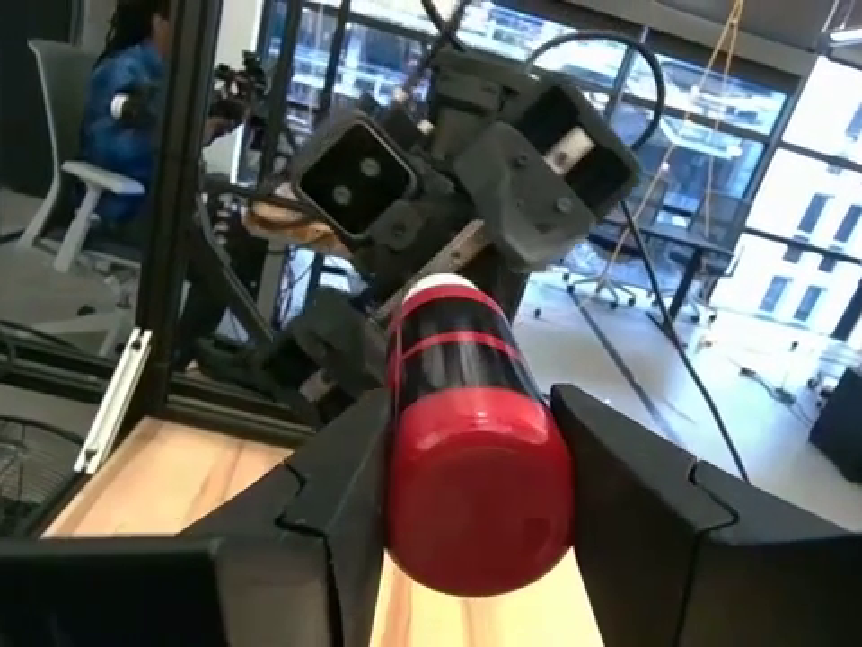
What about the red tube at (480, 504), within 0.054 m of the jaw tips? yes
